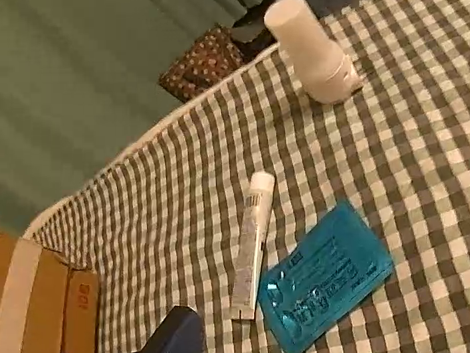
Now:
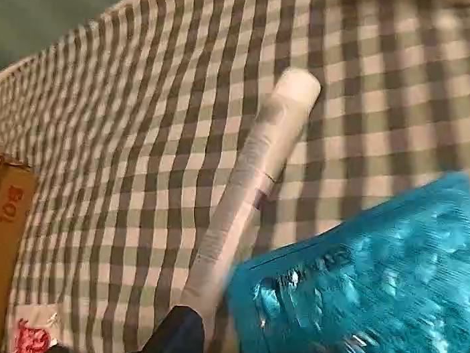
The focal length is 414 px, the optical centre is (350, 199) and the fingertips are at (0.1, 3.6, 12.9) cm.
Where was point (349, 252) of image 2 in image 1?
[302, 253]
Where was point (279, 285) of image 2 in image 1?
[276, 280]
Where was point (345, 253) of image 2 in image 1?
[301, 254]
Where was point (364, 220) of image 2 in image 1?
[307, 238]
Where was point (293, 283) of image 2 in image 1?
[281, 277]
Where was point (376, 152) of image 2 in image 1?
[307, 203]
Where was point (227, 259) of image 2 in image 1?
[256, 279]
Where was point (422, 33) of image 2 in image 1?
[318, 130]
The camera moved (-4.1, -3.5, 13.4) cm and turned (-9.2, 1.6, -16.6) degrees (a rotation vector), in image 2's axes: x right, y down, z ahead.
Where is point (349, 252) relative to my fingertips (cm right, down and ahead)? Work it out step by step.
Same point in image 1: (302, 253)
Lens distortion: small
Without the rotation = (302, 253) rotated by (9.2, -1.6, 16.6) degrees = (287, 170)
Parallax in y = 170 - 252 = -82 px
Pixels from centre = 170 - 199 = -29 px
Depth = (focal length * move down - pixels from centre * move ahead) / parallax = (414 * (-3.5) - (-29) * 13.4) / (-82) = (-1449 - (-388.6)) / (-82) = -1060.4 / (-82) = 12.9 cm
Right of the camera = (x - centre x) * depth / focal length = (349 - 350) * 12.9 / 414 = 0.0 cm
Down from the camera = (y - centre y) * depth / focal length = (252 - 199) * 12.9 / 414 = 1.7 cm
From the fingertips = (right, down, depth) - fingertips = (0.0, 1.7, 12.9) - (0.1, 3.6, 12.9) = (-0.1, -1.9, 0.0) cm
If I closed now, would that point be between the fingertips? no
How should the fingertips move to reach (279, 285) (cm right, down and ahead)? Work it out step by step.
Same point in image 1: (276, 280)
Lens distortion: small
Without the rotation = (276, 280) rotated by (9.2, -1.6, 16.6) degrees = (255, 188)
Parallax in y = 188 - 285 = -97 px
Pixels from centre = 188 - 199 = -11 px
Depth = (focal length * move down - pixels from centre * move ahead) / parallax = (414 * (-3.5) - (-11) * 13.4) / (-97) = (-1449 - (-147.4)) / (-97) = -1301.6 / (-97) = 13.4 cm
Right of the camera = (x - centre x) * depth / focal length = (279 - 350) * 13.4 / 414 = -2.3 cm
Down from the camera = (y - centre y) * depth / focal length = (285 - 199) * 13.4 / 414 = 2.8 cm
From the fingertips = (right, down, depth) - fingertips = (-2.3, 2.8, 13.4) - (0.1, 3.6, 12.9) = (-2.4, -0.8, 0.5) cm
If I closed now, would that point be between the fingertips? maybe
